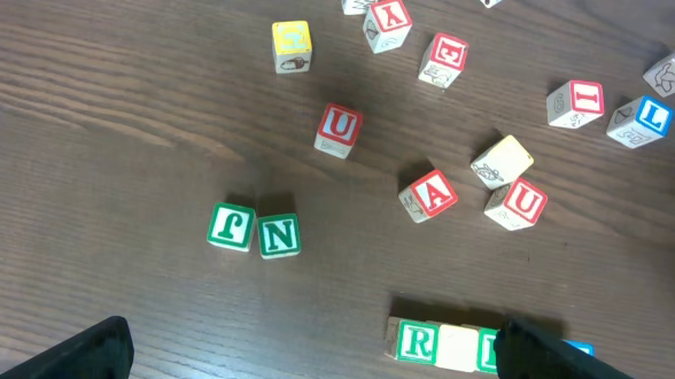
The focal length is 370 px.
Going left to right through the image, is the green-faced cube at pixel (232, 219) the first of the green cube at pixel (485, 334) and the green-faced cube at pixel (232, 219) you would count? yes
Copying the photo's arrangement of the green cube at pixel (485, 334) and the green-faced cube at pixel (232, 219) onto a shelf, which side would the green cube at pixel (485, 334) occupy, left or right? right
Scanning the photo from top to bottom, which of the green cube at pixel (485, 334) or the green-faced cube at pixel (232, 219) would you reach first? the green-faced cube
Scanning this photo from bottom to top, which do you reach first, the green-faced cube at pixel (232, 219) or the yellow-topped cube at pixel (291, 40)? the green-faced cube
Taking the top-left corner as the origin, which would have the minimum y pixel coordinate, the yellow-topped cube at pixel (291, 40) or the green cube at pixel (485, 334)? the yellow-topped cube
